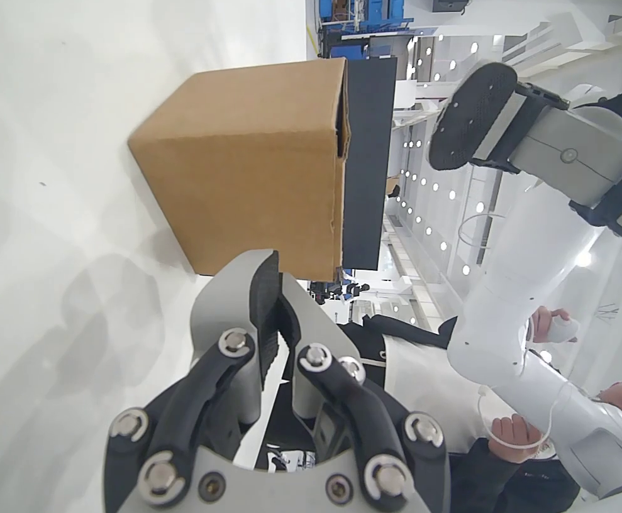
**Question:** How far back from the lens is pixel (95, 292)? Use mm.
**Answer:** 98 millimeters

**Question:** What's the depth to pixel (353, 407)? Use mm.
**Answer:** 67 millimeters

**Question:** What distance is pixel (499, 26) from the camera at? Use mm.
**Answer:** 5624 millimeters

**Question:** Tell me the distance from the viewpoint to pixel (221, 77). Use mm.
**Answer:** 149 millimeters

